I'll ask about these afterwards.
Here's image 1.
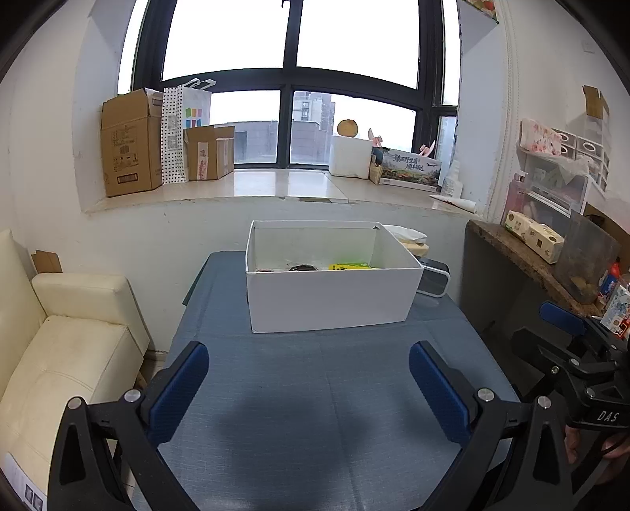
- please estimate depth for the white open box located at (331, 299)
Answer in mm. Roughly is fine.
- 371 mm
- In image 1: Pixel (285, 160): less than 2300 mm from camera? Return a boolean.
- true
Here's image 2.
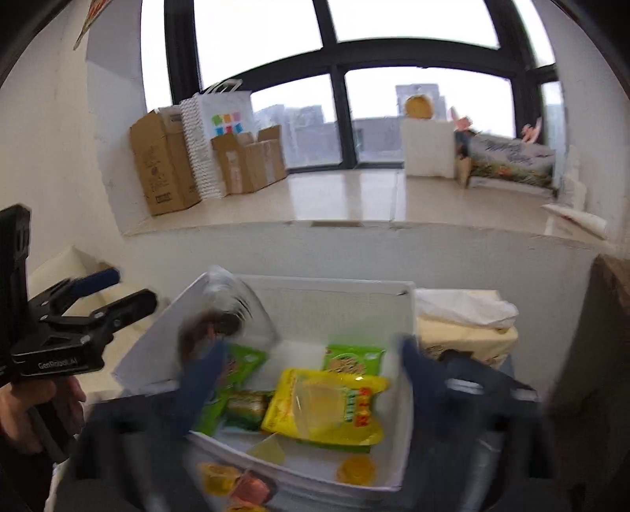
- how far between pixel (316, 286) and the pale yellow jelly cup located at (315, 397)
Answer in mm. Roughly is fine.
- 130 mm
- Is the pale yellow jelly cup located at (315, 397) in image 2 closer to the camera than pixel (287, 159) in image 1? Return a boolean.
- true
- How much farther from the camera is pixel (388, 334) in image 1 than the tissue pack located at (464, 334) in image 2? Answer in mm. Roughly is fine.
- 182 mm
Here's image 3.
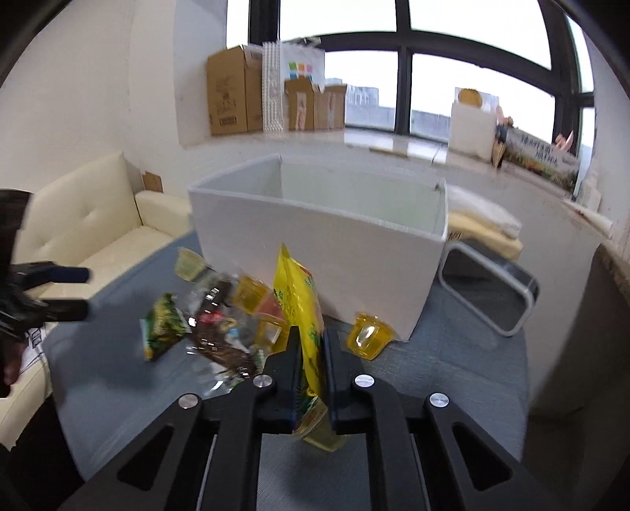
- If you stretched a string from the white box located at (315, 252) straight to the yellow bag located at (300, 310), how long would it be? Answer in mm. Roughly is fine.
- 109 mm
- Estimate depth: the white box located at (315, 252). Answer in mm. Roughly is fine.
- 217 mm
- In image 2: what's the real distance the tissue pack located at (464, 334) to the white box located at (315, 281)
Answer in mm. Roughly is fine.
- 184 mm
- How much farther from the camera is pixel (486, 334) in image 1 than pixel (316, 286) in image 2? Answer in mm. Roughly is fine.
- 854 mm
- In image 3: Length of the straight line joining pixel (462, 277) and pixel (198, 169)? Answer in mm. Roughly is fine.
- 902 mm
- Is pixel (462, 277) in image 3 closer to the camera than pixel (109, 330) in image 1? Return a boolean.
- true
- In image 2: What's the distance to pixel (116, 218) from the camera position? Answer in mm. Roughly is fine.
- 668 mm
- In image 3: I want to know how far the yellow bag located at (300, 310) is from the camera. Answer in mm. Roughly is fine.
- 115 mm
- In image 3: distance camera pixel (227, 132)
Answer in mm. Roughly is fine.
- 833 mm
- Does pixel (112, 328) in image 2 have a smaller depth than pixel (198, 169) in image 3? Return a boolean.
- true
